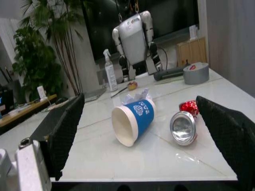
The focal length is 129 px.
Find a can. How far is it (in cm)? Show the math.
Position in the image: (185, 124)
Opposite edges: (170, 129), (196, 127)
Apparent span = sqrt((196 - 170)^2 + (129 - 127)^2) = 26 px
Physical span ≈ 5.3 cm
Distance = focal length * physical span / apparent span = 129 * 5.3 / 26 = 26.3 cm
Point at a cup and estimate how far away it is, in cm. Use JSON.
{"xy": [133, 121], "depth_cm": 31.7}
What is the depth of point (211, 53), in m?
1.885
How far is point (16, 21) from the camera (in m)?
2.763
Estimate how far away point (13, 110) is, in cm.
175.4
